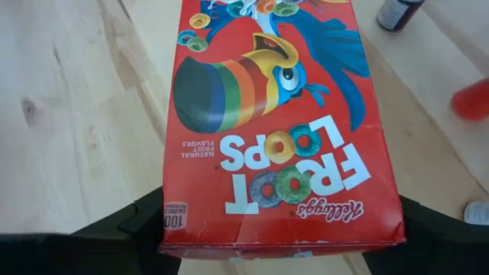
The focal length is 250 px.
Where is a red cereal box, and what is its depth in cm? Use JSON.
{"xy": [279, 186], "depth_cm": 7.1}
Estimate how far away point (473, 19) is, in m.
0.158
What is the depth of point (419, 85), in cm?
14.8
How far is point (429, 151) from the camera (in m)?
0.137
